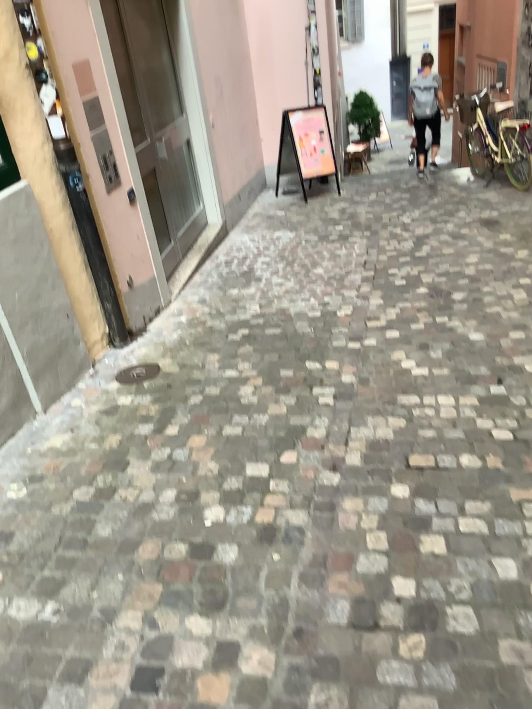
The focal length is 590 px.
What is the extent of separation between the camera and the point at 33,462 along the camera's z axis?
8.39ft

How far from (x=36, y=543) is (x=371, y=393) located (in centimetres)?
163

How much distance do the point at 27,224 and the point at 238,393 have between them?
1.36 meters

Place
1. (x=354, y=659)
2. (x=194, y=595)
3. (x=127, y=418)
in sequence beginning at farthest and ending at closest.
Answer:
(x=127, y=418), (x=194, y=595), (x=354, y=659)

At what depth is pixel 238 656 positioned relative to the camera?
161cm

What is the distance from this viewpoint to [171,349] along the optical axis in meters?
3.63

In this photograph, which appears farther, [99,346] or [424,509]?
[99,346]

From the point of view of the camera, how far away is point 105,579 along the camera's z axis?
1891mm

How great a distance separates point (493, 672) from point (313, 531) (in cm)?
70

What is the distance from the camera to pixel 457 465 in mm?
2316

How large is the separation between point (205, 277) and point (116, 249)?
4.02ft

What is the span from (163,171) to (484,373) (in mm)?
3063

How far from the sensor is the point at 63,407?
305 cm

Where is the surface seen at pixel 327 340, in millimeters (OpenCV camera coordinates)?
(373, -37, 3520)

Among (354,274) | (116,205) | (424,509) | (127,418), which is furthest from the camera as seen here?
(354,274)

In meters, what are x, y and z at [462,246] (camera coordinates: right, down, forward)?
(1.68, -0.85, 4.99)

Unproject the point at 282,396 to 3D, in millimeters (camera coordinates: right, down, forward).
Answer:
(89, 246, 2936)

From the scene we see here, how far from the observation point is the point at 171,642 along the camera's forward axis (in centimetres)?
166

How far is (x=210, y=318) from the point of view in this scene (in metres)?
4.06

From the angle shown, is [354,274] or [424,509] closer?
[424,509]

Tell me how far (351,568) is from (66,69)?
3.04m

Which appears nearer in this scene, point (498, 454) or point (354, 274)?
point (498, 454)

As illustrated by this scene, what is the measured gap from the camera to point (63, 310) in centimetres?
327
